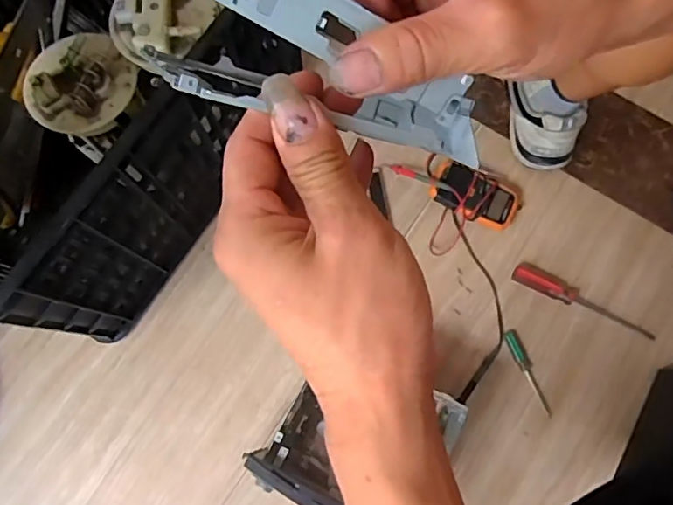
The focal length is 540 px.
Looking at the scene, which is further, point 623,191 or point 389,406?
point 623,191

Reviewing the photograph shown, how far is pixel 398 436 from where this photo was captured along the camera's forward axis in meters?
0.187

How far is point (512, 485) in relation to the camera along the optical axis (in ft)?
2.200

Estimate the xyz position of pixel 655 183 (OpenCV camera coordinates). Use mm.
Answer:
(446, -97, 750)

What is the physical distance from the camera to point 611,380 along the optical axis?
2.255ft

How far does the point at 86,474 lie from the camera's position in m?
0.667

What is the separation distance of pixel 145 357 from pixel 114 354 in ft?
0.134

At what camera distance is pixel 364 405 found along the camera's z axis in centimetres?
19.1

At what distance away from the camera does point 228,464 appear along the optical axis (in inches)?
26.82

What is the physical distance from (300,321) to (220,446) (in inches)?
22.11

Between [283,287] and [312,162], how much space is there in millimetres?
50

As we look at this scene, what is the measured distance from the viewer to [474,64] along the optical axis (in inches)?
8.13

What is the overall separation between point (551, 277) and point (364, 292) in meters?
0.607

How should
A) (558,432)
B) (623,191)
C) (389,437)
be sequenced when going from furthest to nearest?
(623,191) → (558,432) → (389,437)

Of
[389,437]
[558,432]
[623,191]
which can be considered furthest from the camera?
[623,191]

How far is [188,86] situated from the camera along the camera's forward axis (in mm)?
194

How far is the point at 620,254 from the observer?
0.738 metres

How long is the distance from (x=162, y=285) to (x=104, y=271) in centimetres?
12.9

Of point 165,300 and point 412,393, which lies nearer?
point 412,393

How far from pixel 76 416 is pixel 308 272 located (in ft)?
2.062

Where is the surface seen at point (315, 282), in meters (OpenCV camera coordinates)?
(-0.007, 0.011, 0.188)

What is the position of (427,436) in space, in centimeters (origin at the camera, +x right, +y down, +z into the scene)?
(3.4, 6.8, 19.8)

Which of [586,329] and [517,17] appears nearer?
[517,17]
